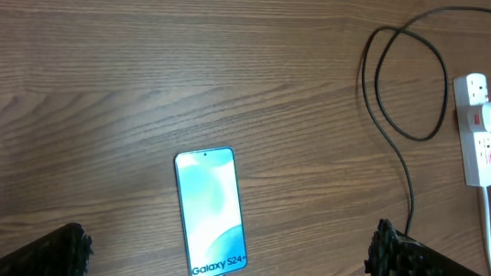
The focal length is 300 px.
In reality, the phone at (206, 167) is 0.073m wide.
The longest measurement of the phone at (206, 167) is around 0.157m.
